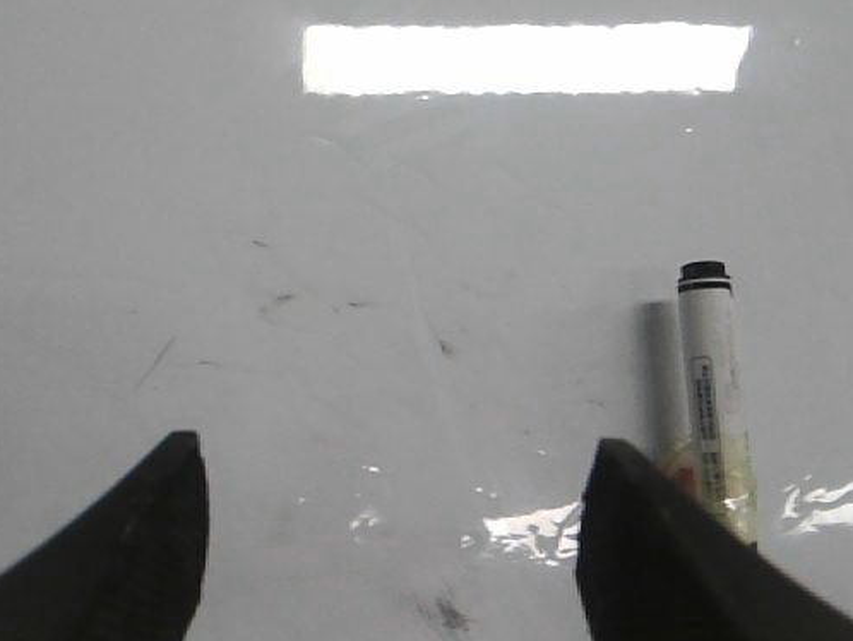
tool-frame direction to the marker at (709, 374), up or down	down
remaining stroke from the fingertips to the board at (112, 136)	13.8 cm
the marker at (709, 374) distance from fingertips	15.9 cm
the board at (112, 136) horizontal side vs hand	left
